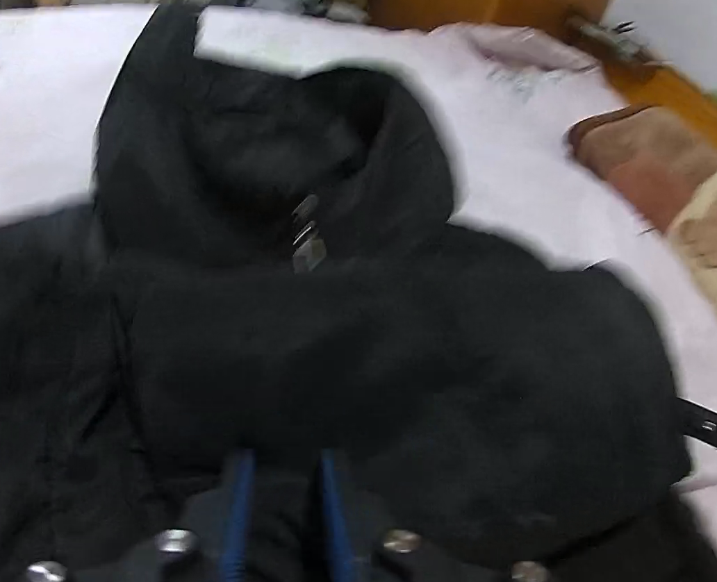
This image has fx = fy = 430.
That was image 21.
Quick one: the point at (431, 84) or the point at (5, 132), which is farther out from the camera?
point at (431, 84)
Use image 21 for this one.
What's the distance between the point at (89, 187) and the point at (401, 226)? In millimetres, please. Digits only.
200
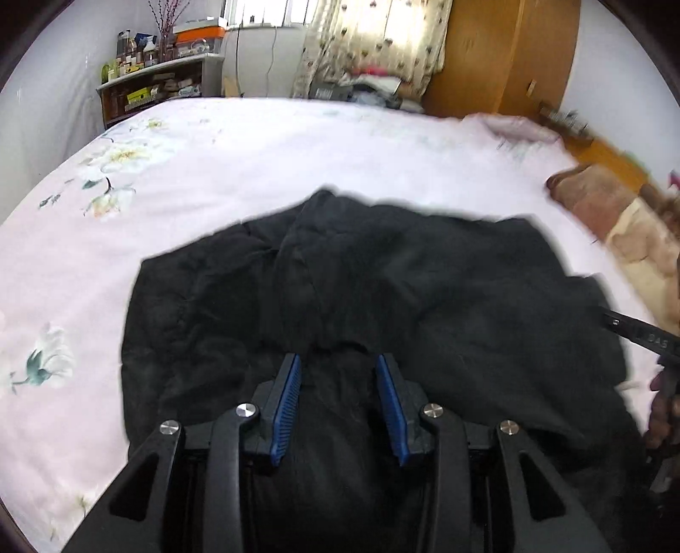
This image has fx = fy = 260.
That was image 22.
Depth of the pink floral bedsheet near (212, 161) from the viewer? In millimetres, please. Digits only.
318
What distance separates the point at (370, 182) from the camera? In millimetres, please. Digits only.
344
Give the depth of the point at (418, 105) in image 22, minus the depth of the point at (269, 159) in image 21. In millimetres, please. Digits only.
1167
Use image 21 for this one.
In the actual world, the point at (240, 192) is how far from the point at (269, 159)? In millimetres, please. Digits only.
49
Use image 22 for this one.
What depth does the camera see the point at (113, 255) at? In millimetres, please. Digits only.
181
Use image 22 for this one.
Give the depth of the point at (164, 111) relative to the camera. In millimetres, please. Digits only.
511
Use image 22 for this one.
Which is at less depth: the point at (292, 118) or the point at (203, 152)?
point at (203, 152)
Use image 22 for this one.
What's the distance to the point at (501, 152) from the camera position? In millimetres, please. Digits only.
781
